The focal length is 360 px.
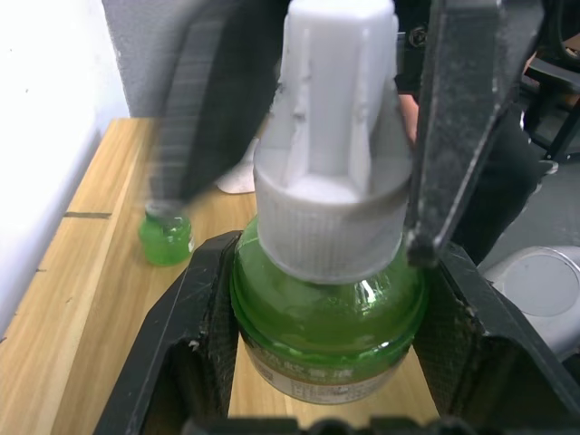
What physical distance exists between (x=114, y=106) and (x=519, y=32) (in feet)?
1.95

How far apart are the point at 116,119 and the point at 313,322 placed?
51.6 cm

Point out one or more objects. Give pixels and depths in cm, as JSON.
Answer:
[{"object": "white cap", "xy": [328, 217], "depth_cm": 5.3}]

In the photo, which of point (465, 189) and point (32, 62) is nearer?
point (465, 189)

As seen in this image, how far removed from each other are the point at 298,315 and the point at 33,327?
25.8 cm

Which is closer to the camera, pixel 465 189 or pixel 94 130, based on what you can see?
pixel 465 189

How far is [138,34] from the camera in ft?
1.93

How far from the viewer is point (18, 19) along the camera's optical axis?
31.7cm

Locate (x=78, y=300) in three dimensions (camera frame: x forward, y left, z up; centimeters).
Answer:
(25.9, 15.6, -6.2)

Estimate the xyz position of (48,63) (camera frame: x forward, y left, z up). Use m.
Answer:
(0.361, 0.249, 0.157)

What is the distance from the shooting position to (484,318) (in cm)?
5.9

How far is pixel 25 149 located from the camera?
0.31 metres

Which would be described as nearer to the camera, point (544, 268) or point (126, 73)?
point (544, 268)

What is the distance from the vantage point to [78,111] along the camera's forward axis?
421 mm

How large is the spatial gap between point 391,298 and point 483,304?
0.02 m

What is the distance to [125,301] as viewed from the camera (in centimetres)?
25.9

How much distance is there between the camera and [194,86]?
0.06m

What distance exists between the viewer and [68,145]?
15.18 inches
